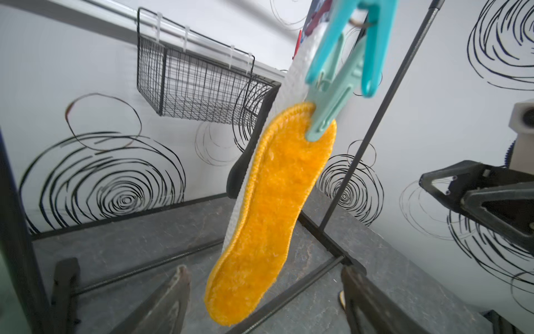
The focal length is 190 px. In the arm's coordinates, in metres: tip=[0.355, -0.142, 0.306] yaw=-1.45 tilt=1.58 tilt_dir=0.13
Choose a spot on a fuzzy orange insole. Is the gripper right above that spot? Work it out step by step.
Fuzzy orange insole: pixel (268, 208)
Where the gripper would land: below the image
Error right in the image ≈ 0.001 m
Error up in the image ≈ 0.047 m
Image right, in the arm's axes = (cos(yaw), sin(yaw)) = (cos(-1.45), sin(-1.45)) = (0.121, -0.993)
Image up, in the arm's axes = (-sin(yaw), cos(yaw)) = (0.993, 0.121)
Move = error right * image right + error up * image up = 0.001 * (0.121, -0.993) + 0.047 * (0.993, 0.121) = (0.047, 0.005) m
Goal = tip + move = (0.355, -0.142) + (0.047, 0.005) = (0.402, -0.137) m
Distance to move = sqrt(0.047^2 + 0.005^2) = 0.047 m
Lined up (within 0.02 m)? 0.047 >= 0.02, so no
